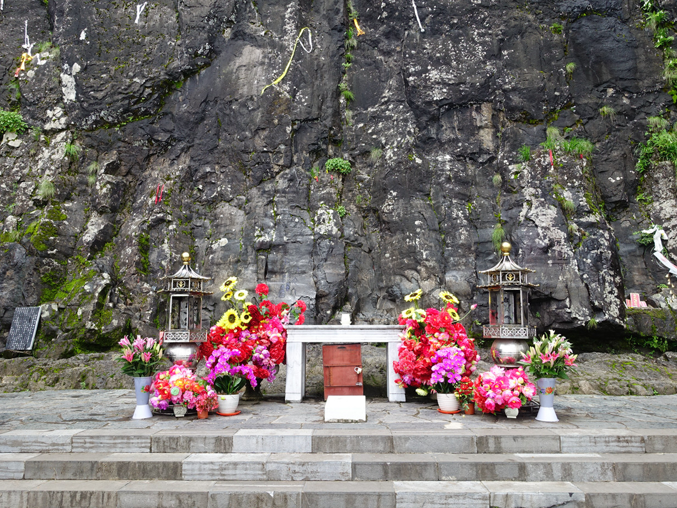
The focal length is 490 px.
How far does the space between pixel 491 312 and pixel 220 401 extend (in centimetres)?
428

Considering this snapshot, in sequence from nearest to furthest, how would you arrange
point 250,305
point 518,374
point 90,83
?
point 518,374 → point 250,305 → point 90,83

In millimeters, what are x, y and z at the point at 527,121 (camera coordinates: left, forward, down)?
(-4858, 12756, -3407)

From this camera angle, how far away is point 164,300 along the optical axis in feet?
38.6

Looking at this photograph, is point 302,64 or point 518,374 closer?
point 518,374

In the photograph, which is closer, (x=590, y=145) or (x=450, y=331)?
(x=450, y=331)

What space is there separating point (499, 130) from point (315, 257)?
5.84m

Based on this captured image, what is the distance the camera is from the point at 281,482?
4454 millimetres

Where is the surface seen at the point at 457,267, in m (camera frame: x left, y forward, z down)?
(-2.79, 11.56, 0.32)

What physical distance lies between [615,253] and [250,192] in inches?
347

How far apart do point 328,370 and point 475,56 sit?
9899mm

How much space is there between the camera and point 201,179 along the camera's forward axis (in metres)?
13.0

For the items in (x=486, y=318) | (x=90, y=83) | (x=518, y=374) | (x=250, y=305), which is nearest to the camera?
(x=518, y=374)

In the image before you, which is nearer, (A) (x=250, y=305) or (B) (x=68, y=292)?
(A) (x=250, y=305)

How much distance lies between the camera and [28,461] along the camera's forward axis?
4.65 m

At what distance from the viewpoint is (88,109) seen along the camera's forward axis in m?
13.5

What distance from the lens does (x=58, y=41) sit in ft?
46.6

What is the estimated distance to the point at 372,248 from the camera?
12.4 meters

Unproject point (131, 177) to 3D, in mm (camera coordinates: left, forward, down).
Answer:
(5660, 13328, -2085)

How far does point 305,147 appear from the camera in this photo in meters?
13.1

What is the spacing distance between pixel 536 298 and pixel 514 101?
5286 mm

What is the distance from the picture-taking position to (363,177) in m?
13.0

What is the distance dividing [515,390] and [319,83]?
1036cm
